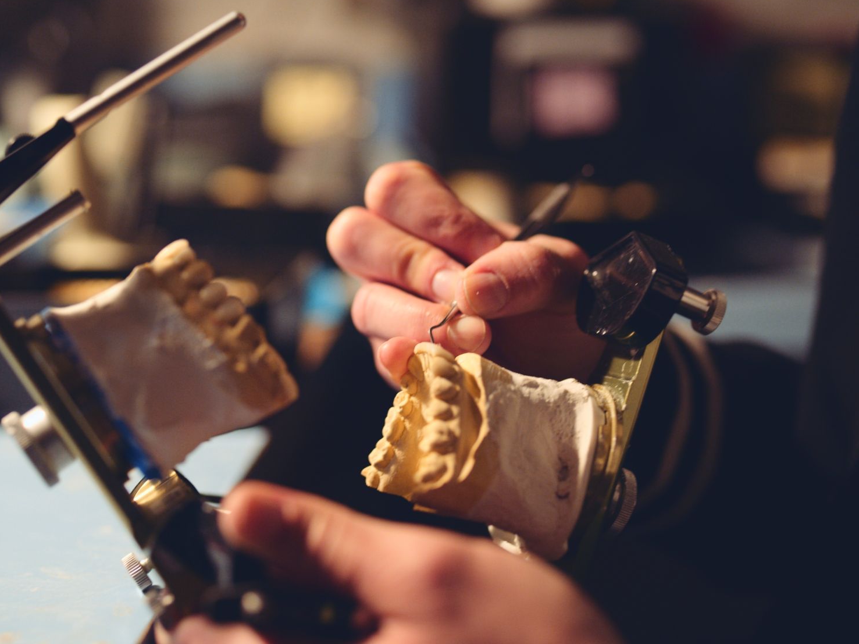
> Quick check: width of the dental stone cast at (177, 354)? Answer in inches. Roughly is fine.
The breadth of the dental stone cast at (177, 354) is about 2 inches.
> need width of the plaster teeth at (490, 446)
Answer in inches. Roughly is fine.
The true width of the plaster teeth at (490, 446) is 2 inches.
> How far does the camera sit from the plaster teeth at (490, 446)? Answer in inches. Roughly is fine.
The z-distance from the camera to the plaster teeth at (490, 446) is 9 inches.
